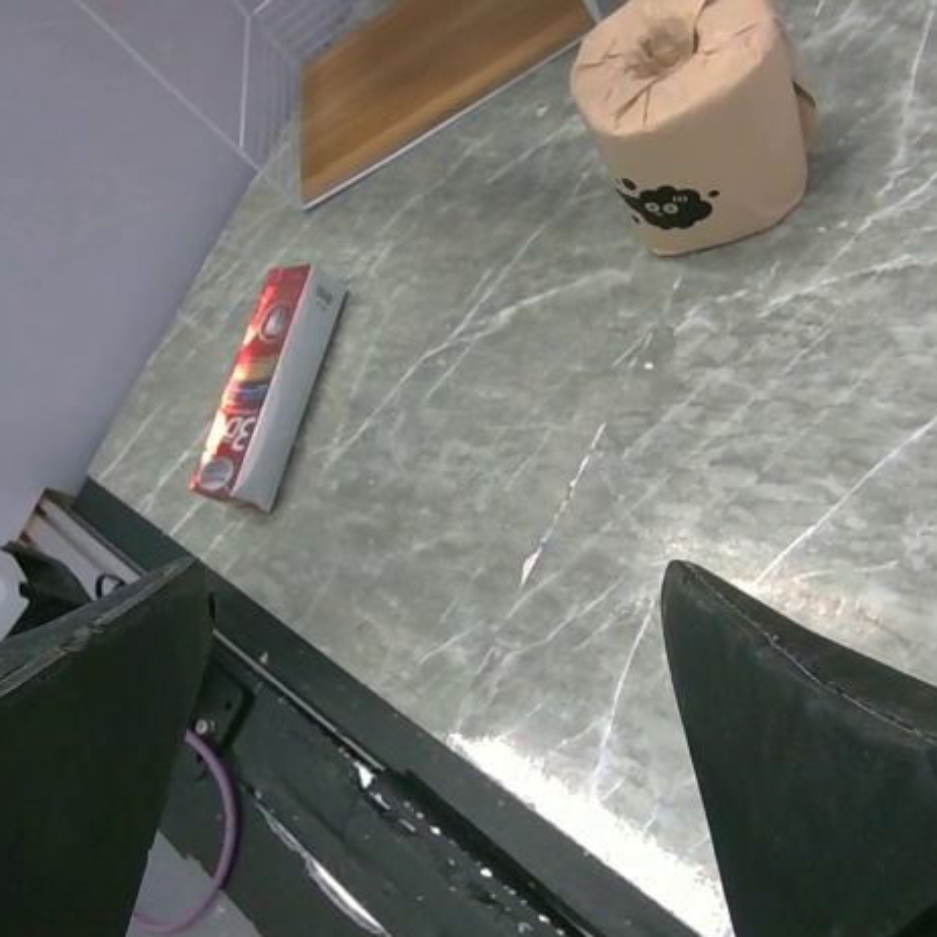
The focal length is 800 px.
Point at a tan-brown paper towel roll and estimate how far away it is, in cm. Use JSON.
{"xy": [696, 110], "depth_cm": 39.0}
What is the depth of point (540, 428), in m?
0.506
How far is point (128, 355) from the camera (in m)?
0.810
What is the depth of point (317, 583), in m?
0.562
